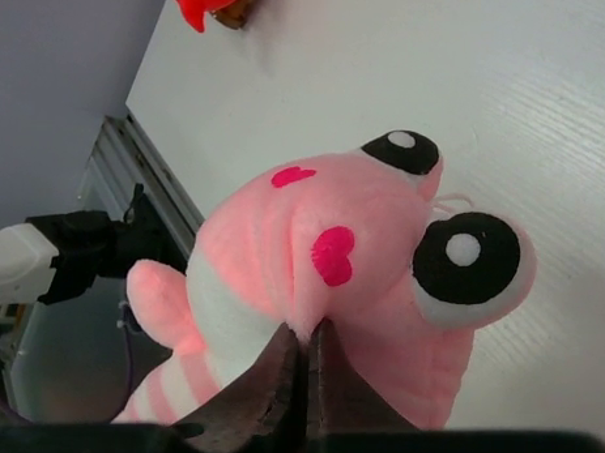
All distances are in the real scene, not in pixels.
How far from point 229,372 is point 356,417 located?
95 millimetres

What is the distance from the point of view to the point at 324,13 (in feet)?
1.56

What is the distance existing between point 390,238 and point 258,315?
45 millimetres

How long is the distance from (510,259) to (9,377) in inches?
43.11

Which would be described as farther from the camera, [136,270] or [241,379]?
[136,270]

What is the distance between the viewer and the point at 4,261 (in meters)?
0.46

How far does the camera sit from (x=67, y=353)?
0.80 metres

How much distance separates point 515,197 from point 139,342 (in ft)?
1.60

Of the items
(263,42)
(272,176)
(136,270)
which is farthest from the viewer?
(263,42)

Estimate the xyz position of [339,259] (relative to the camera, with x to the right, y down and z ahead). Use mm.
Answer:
(10, 9, 138)

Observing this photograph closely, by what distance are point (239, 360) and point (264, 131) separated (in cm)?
38.0

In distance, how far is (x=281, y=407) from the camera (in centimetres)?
8.2

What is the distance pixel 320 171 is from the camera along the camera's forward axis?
0.17 metres

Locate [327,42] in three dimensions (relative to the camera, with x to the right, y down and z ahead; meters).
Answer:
(0.022, -0.162, 0.468)

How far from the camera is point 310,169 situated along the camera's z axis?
170 millimetres

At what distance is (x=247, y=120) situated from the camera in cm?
54.1

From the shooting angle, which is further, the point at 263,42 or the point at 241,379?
the point at 263,42

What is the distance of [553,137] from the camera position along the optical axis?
0.31 m

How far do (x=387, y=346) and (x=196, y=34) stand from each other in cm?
58.4

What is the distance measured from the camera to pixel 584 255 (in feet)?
0.93

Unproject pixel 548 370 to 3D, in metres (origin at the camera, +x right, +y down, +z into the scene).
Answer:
(0.142, 0.083, 0.286)

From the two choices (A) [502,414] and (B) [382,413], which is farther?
(A) [502,414]

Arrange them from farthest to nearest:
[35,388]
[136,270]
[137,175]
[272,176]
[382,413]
[35,388], [137,175], [136,270], [272,176], [382,413]
